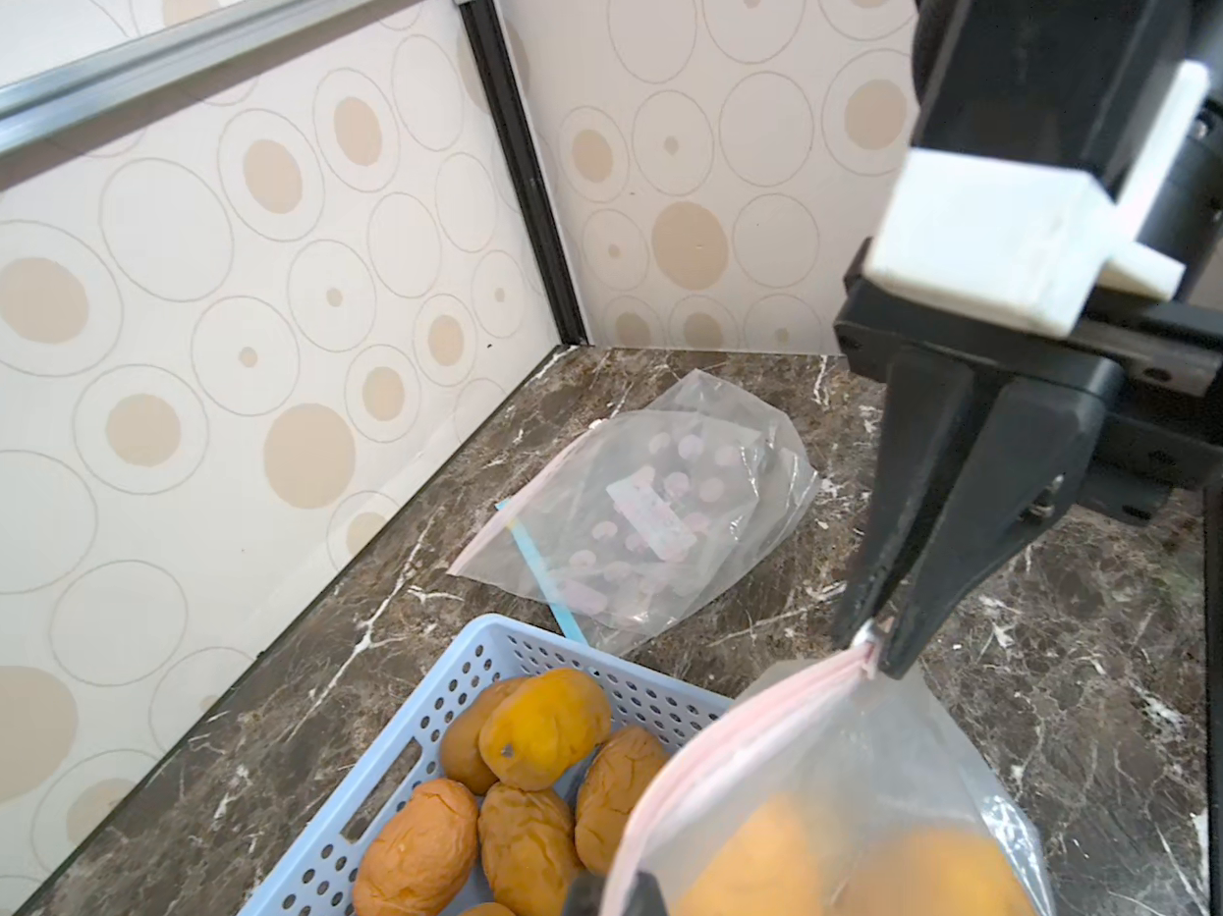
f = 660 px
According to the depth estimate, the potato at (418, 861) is thirty-nine centimetres from the camera.
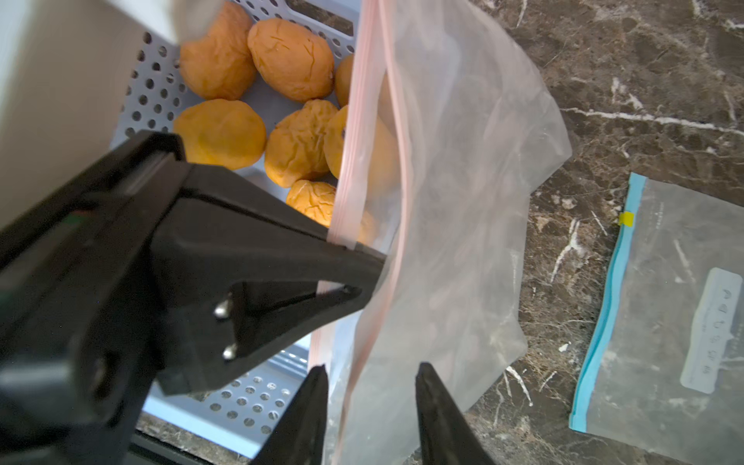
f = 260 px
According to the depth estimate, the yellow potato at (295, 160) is twenty-three centimetres from the camera.
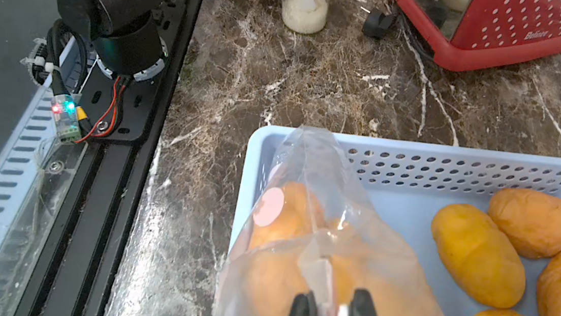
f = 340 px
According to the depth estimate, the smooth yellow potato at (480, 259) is twenty-eight centimetres from the camera.
